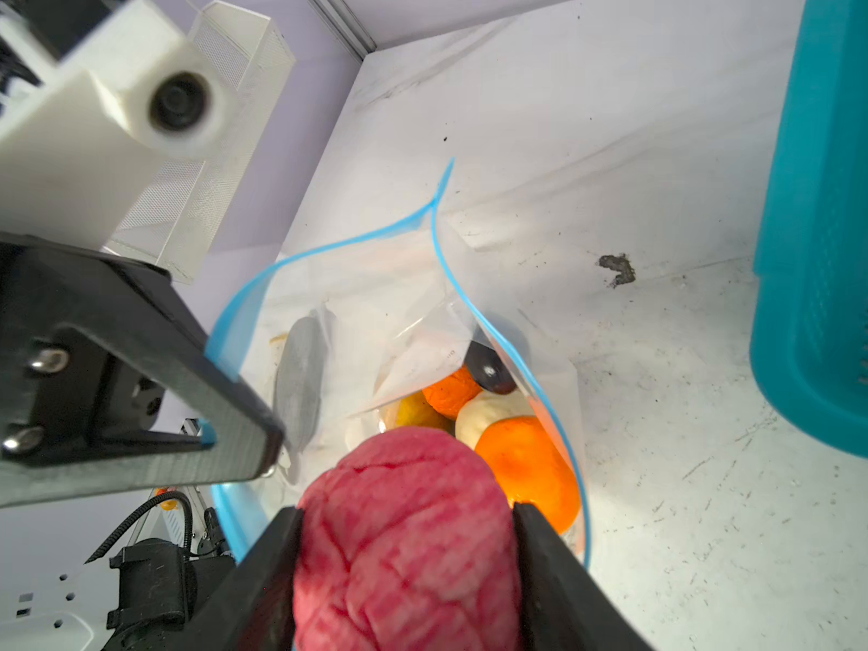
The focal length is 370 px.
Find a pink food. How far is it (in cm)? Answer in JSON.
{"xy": [406, 570], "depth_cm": 7.1}
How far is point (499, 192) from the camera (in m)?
0.389
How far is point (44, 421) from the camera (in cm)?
10.2
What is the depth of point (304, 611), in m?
0.074
